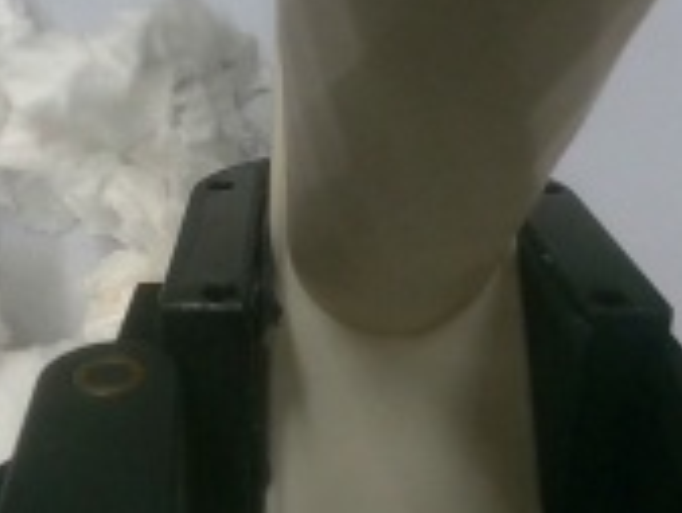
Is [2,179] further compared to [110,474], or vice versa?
[2,179]

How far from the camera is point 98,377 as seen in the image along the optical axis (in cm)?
7.4

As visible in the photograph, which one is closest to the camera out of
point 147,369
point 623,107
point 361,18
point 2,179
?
point 361,18

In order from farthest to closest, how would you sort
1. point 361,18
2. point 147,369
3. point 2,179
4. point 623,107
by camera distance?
point 623,107, point 2,179, point 147,369, point 361,18

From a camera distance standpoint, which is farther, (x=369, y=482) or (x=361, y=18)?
(x=369, y=482)

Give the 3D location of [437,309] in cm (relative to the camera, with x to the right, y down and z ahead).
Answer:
(0.9, 0.5, 8.3)

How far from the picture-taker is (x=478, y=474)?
8.1cm

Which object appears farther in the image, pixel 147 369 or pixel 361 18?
pixel 147 369

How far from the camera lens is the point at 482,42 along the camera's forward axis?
49 mm

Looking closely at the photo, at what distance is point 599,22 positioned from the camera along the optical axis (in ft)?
0.161

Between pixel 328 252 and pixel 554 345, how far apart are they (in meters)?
0.023

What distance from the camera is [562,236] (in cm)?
9.0

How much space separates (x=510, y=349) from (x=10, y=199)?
0.121m

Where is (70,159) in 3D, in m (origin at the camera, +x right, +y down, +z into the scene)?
(-0.052, -0.019, 0.165)

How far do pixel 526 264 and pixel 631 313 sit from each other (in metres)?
0.015

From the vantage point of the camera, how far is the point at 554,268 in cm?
8.5

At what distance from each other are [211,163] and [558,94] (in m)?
0.115

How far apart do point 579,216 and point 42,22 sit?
0.469 feet

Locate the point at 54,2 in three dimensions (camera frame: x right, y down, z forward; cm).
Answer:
(-6.6, -5.9, 19.5)

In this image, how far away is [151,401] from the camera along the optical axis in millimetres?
70

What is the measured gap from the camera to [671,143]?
0.770ft

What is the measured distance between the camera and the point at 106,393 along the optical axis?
0.231ft

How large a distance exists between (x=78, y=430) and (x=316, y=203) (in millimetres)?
25
